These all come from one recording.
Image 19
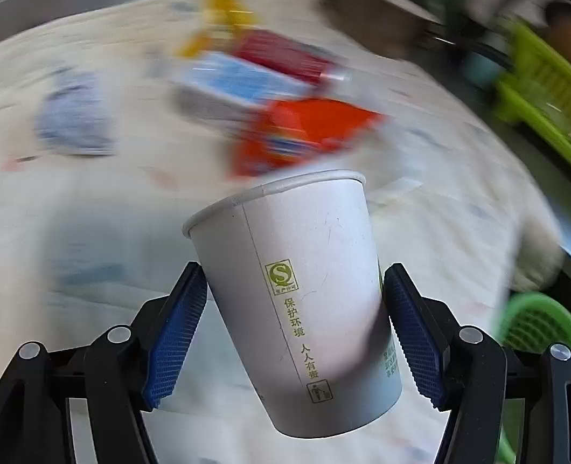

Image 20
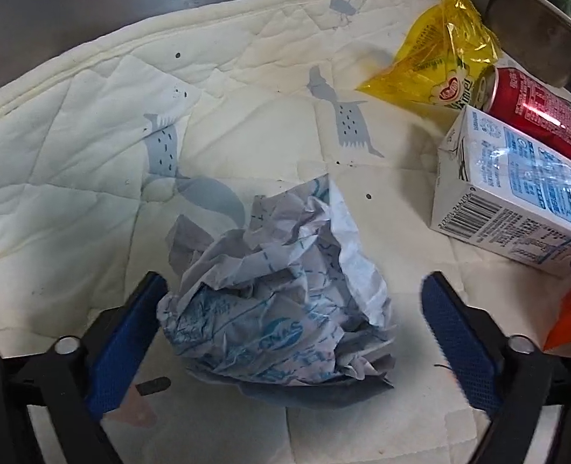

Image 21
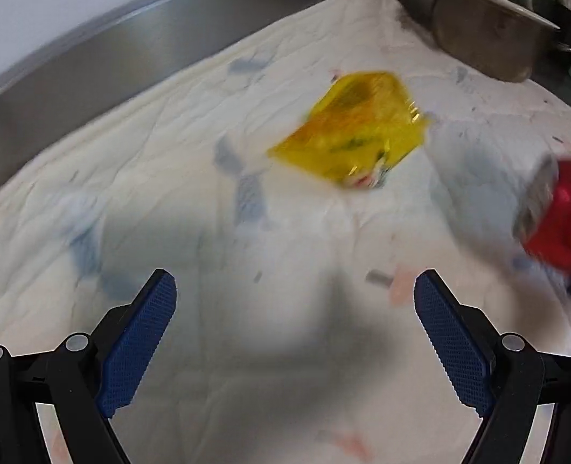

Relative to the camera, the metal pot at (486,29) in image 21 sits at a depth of 27.9 centimeters.
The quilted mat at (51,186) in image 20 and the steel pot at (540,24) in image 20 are 50.0 centimeters apart.
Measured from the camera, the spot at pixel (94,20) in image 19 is 26.1 centimeters away.
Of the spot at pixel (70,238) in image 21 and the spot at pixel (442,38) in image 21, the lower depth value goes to the spot at pixel (70,238) in image 21.
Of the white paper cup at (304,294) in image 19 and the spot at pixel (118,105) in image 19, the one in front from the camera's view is the white paper cup at (304,294) in image 19.
